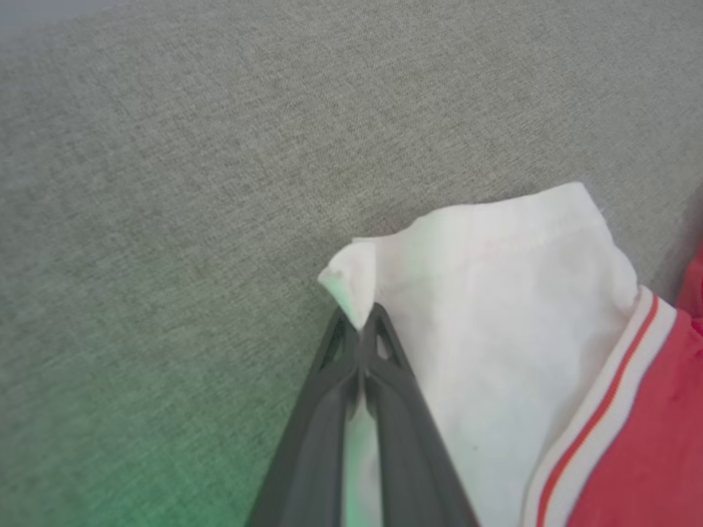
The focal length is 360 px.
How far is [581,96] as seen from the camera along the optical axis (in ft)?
0.53

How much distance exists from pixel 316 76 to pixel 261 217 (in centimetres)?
5.7

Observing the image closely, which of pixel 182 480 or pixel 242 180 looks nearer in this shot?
pixel 182 480

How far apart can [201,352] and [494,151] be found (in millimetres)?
123

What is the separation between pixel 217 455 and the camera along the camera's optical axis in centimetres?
8.6

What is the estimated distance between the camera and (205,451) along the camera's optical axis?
0.09 m

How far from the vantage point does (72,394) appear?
8.3 cm

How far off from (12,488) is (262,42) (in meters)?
0.14

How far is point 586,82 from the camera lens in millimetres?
166

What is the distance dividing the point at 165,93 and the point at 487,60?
127 millimetres

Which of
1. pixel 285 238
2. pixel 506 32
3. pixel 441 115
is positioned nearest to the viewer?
pixel 285 238

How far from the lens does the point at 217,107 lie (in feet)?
0.37

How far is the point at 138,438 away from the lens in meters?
0.08

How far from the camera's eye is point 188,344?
92 millimetres

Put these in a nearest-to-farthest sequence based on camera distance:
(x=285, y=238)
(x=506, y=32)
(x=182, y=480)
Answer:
(x=182, y=480), (x=285, y=238), (x=506, y=32)

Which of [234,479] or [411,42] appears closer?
[234,479]

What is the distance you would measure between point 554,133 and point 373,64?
0.272 ft

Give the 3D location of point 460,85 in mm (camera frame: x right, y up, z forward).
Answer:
(45, 72, 143)

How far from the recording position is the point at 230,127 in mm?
112

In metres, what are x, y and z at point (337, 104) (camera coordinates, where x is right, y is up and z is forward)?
(-0.004, 0.055, 0.124)

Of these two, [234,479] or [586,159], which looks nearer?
[234,479]

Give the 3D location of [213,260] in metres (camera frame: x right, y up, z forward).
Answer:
(-0.037, 0.001, 0.099)

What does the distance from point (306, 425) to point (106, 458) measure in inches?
2.07
